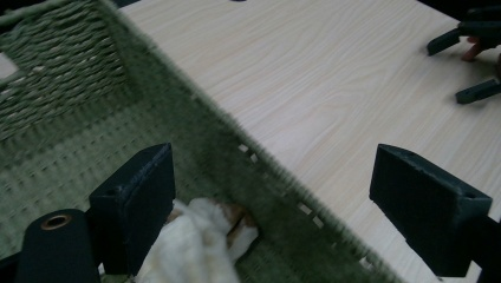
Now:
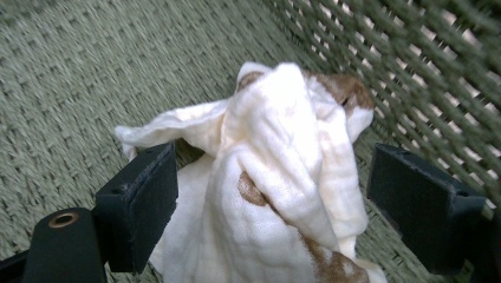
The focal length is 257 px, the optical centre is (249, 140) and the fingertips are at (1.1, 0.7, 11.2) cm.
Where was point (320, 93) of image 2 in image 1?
[217, 221]
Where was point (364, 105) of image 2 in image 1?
[250, 224]
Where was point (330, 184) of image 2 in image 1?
out of view
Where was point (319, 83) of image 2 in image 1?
[221, 209]
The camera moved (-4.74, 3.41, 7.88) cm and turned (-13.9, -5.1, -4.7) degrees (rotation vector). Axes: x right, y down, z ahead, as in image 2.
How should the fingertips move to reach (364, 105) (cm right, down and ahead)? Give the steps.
In image 1: (250, 224)
Lens distortion: small
Without the rotation = (250, 224) rotated by (13.9, 5.1, 4.7) degrees = (268, 160)
Disparity in x = 268 - 364 = -96 px
Pixels from centre = 268 - 249 = 19 px
Depth = (focal length × move right - pixels from centre × move ahead) / disparity = (257 × (-4.74) - 19 × 7.88) / (-96) = (-1218.18 - 149.72) / (-96) = -1367.9 / (-96) = 14.2 cm
Right of the camera = (x - centre x) × depth / focal length = (364 - 249) × 14.2 / 257 = 6.4 cm
Down from the camera = (y - centre y) × depth / focal length = (105 - 140) × 14.2 / 257 = -1.9 cm
From the fingertips = (right, down, depth) - fingertips = (6.4, -1.9, 14.2) - (1.1, 0.7, 11.2) = (5.3, -2.6, 3.0) cm
Between the fingers? no
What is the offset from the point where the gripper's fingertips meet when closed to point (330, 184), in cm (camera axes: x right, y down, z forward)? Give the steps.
In image 1: out of view, so can't triangulate
Depth ≈ 12.2 cm
Right of the camera = (x - centre x) × depth / focal length = (330 - 249) × 12.2 / 257 = 3.8 cm
Down from the camera = (y - centre y) × depth / focal length = (184 - 140) × 12.2 / 257 = 2.1 cm
From the fingertips = (right, down, depth) - fingertips = (3.8, 2.1, 12.2) - (1.1, 0.7, 11.2) = (2.7, 1.4, 1.0) cm
Between the fingers? maybe
